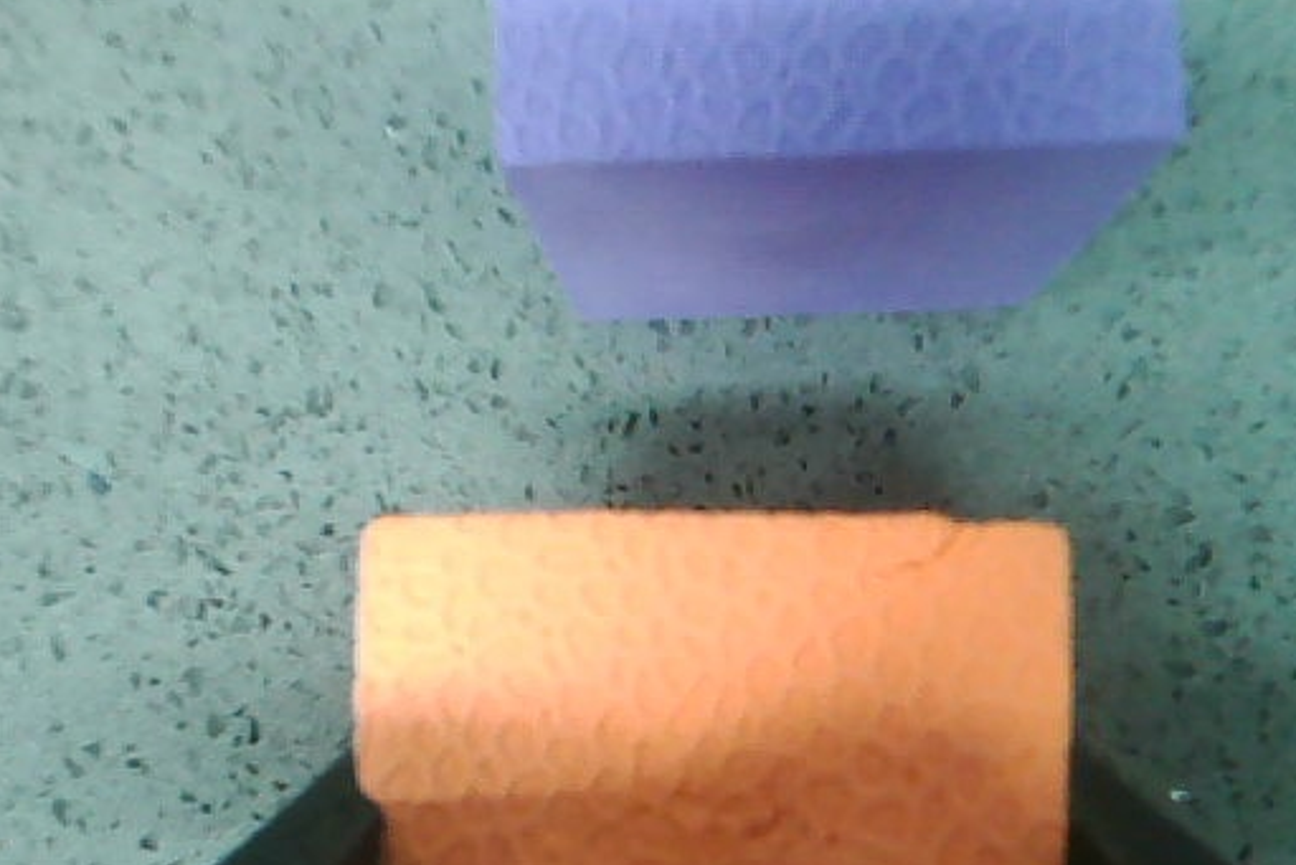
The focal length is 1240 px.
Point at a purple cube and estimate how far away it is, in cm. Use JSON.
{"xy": [719, 150], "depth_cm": 10.9}
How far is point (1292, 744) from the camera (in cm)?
16.2
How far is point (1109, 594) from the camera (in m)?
0.164
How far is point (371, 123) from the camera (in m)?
0.171
